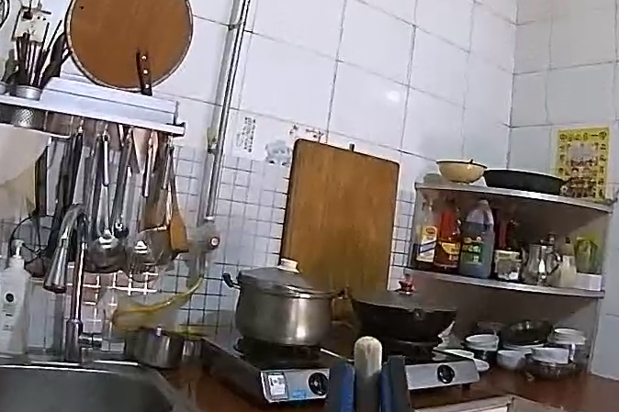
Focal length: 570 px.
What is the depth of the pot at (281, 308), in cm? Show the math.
Real span: about 22.8 cm
Edges: (239, 292), (330, 312)
Span in pixels = sqrt((330 - 239)^2 + (312 - 292)^2) = 93 px
Depth = focal length * real span / span in pixels = 570 * 22.8 / 93 = 139.7 cm
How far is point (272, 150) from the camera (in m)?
1.720
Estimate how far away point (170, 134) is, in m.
1.446
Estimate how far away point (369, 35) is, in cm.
193.2
